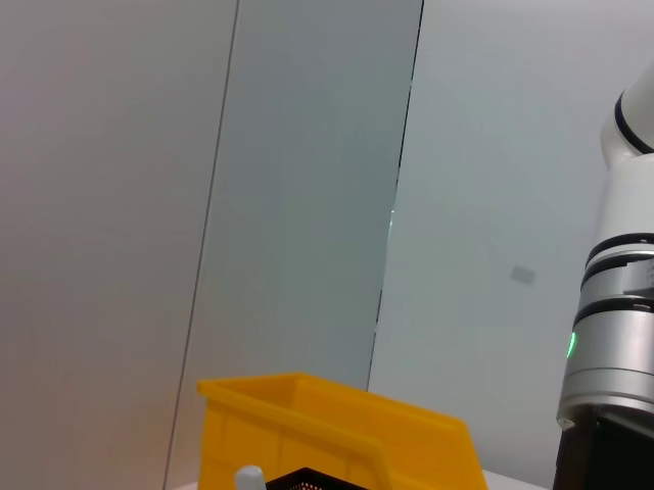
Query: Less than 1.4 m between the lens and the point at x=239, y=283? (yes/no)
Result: yes
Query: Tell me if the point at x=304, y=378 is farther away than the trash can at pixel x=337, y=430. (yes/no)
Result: yes
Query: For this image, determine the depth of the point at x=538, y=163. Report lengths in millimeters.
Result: I'd estimate 884 mm.
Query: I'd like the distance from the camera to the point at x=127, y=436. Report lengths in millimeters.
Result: Somewhere near 546 mm.
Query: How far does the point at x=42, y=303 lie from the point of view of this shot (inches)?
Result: 18.2 in, roughly.
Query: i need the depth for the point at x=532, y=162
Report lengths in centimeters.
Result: I'd say 88.7 cm.
